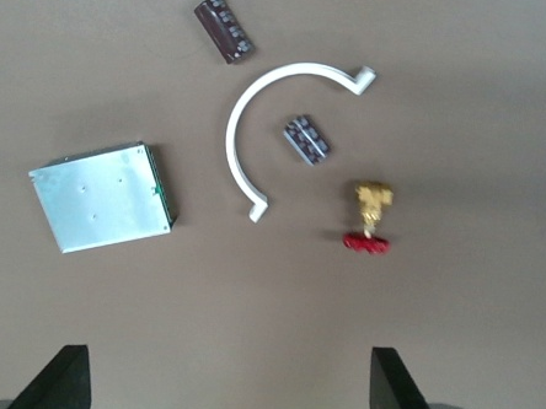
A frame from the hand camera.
Q1. What does the dark brown electrolytic capacitor seen at (213,12) measure lengthwise?
[a] 6.2 cm
[b] 10.9 cm
[c] 3.6 cm
[d] 19.1 cm
A1. [a] 6.2 cm

Q2. Do you know how wide the dark brown electrolytic capacitor seen at (213,12) is?
[a] 0.5 cm
[b] 1.6 cm
[c] 0.9 cm
[d] 3.0 cm
A2. [d] 3.0 cm

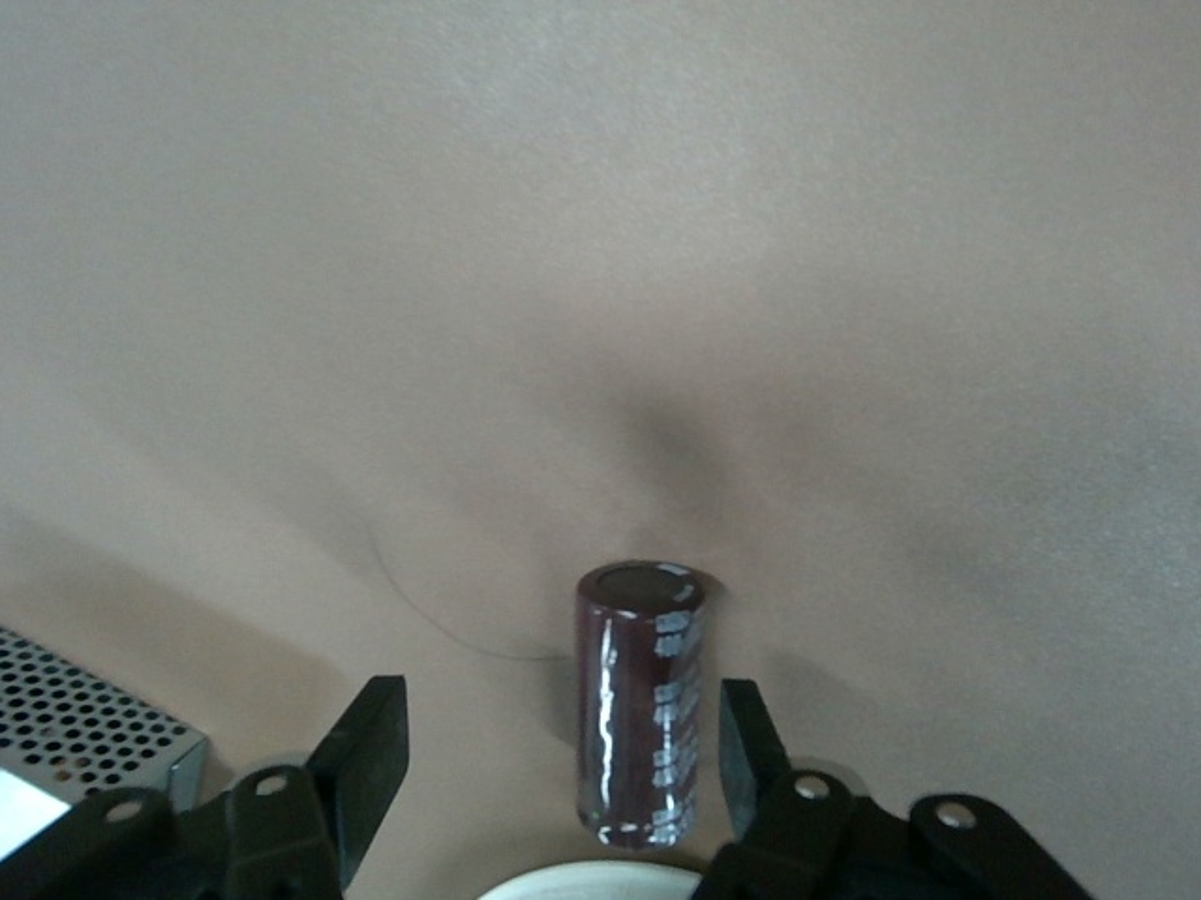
Q3. What does the electrolytic capacitor seen at (640,610) measure lengthwise?
[a] 14.3 cm
[b] 6.5 cm
A3. [b] 6.5 cm

Q4. Do you know how wide the electrolytic capacitor seen at (640,610) is?
[a] 5.1 cm
[b] 2.6 cm
[c] 10.0 cm
[d] 19.5 cm
A4. [b] 2.6 cm

